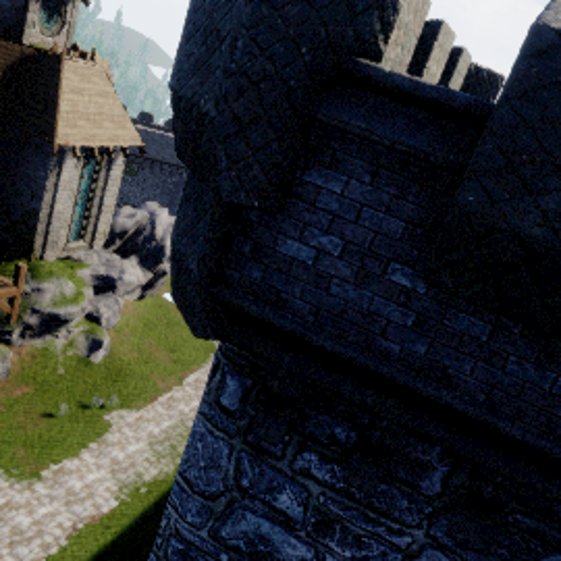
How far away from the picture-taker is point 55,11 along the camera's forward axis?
31932mm

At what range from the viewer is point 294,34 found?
4.98 m

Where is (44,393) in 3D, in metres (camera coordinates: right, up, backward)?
(-10.30, -4.98, -28.20)

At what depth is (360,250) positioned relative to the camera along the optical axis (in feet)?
17.6

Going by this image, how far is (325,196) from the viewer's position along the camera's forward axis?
5.38 meters

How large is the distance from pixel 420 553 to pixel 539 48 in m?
4.41

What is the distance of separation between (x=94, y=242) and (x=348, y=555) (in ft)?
100

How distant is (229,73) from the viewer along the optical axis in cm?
491

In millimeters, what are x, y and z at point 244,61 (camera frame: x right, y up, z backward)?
(-274, 1560, -4918)

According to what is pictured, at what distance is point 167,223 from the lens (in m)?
38.2

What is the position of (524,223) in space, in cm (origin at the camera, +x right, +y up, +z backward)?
(156, 35, -441)

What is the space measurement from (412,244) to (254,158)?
1386mm

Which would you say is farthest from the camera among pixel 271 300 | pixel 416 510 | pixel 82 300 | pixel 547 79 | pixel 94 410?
pixel 82 300

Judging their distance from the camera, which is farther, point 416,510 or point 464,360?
point 416,510

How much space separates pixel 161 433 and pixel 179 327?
1097cm

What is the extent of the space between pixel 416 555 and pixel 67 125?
89.5 feet

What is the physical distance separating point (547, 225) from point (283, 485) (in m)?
3.64

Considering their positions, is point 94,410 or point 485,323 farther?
point 94,410

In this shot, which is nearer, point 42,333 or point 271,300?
point 271,300

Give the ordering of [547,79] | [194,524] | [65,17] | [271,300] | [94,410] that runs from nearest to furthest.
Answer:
[547,79] → [271,300] → [194,524] → [94,410] → [65,17]

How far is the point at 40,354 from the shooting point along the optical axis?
2933cm

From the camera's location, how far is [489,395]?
204 inches

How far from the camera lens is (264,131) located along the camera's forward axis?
17.0 ft
